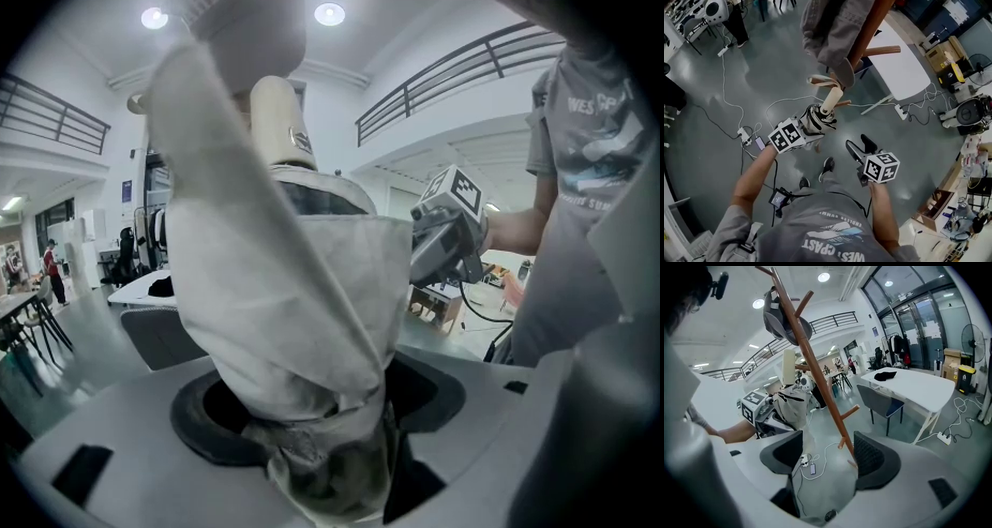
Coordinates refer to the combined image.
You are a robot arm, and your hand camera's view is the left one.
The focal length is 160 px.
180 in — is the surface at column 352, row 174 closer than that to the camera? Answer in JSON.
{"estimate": true}
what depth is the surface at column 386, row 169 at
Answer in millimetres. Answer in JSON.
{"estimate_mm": 3390}
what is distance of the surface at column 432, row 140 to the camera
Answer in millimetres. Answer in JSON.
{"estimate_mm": 1725}
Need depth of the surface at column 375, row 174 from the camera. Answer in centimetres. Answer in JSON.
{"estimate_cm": 343.1}
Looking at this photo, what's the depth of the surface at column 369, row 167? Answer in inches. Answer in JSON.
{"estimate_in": 123.1}
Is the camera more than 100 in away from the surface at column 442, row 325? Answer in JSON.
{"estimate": false}
